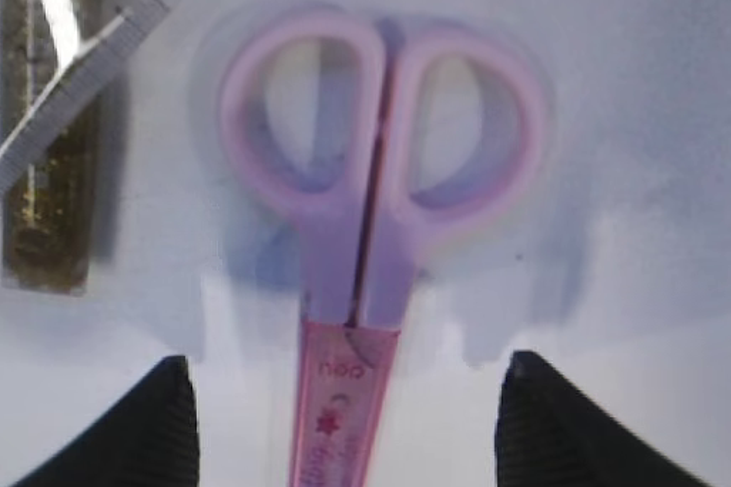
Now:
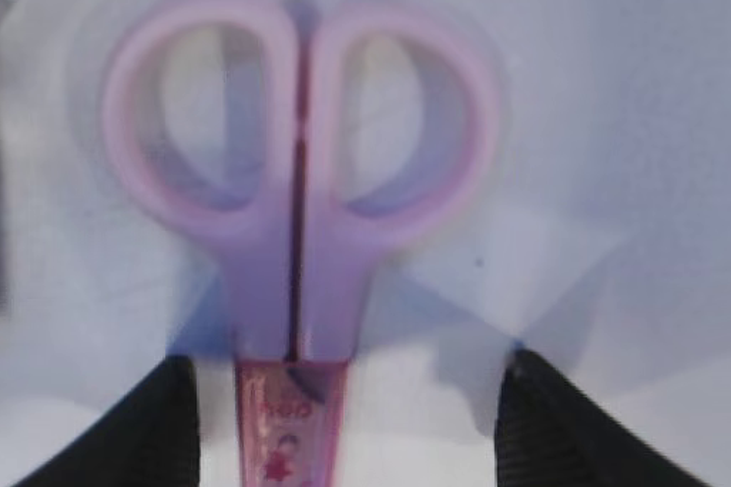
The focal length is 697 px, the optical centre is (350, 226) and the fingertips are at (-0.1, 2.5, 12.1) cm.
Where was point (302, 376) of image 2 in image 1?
[358, 342]
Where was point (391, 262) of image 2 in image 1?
[444, 249]
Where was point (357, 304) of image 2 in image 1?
[411, 283]
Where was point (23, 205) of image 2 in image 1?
[142, 175]
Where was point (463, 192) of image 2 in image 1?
[511, 193]
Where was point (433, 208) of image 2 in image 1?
[484, 205]
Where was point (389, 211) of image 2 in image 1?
[446, 205]
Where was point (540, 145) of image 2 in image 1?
[581, 157]
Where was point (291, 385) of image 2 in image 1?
[348, 348]
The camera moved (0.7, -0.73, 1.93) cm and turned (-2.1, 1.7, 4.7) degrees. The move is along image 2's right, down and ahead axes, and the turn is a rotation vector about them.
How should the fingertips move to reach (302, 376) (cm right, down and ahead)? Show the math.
Match in image 1: (358, 342)
Lens distortion: small
With the camera's turn undone = (358, 342) rotated by (2.1, -1.7, -4.7) degrees = (346, 316)
Parallax in y = 316 - 376 = -60 px
Pixels from centre = 316 - 226 = 90 px
Depth = (focal length * move down - pixels from centre * move ahead) / parallax = (697 * (-0.73) - 90 * 1.93) / (-60) = (-508.81 - 173.7) / (-60) = -682.51 / (-60) = 11.4 cm
Right of the camera = (x - centre x) * depth / focal length = (302 - 350) * 11.4 / 697 = -0.8 cm
Down from the camera = (y - centre y) * depth / focal length = (376 - 226) * 11.4 / 697 = 2.5 cm
From the fingertips = (right, down, depth) - fingertips = (-0.8, 2.5, 11.4) - (-0.1, 2.5, 12.1) = (-0.7, 0.0, -0.7) cm
Is that point where the fingertips would close? yes
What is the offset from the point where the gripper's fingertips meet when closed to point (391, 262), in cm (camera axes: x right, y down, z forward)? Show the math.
Match in image 1: (444, 249)
Lens distortion: small
With the camera's turn undone = (444, 249) rotated by (2.1, -1.7, -4.7) degrees = (424, 217)
Parallax in y = 217 - 262 = -45 px
Pixels from centre = 217 - 226 = -9 px
Depth = (focal length * move down - pixels from centre * move ahead) / parallax = (697 * (-0.73) - (-9) * 1.93) / (-45) = (-508.81 - (-17.37)) / (-45) = -491.44 / (-45) = 10.9 cm
Right of the camera = (x - centre x) * depth / focal length = (391 - 350) * 10.9 / 697 = 0.6 cm
Down from the camera = (y - centre y) * depth / focal length = (262 - 226) * 10.9 / 697 = 0.6 cm
From the fingertips = (right, down, depth) - fingertips = (0.6, 0.6, 10.9) - (-0.1, 2.5, 12.1) = (0.7, -1.9, -1.2) cm
Is that point where the fingertips would close? no
